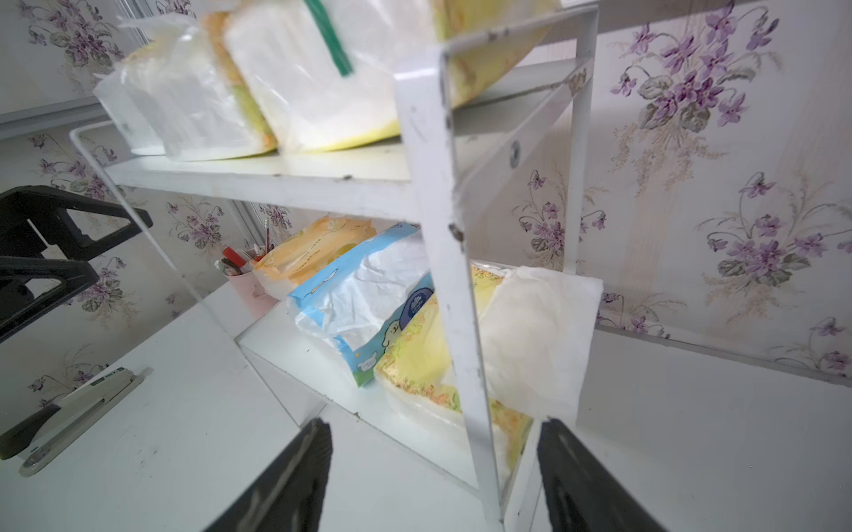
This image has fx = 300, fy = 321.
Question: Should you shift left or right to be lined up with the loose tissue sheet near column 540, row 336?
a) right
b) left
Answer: a)

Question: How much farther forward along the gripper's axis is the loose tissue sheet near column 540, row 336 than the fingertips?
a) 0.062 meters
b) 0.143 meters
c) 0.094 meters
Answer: c)

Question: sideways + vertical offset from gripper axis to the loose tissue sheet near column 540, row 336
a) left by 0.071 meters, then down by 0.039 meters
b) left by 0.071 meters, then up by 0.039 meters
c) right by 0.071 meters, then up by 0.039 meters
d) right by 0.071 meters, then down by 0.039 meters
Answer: d)

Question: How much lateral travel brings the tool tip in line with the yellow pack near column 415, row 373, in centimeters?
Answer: Left by 1.0 centimeters.

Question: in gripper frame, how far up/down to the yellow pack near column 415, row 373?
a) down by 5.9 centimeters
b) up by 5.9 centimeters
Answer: a)

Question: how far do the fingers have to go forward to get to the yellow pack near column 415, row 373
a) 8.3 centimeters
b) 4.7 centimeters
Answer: a)

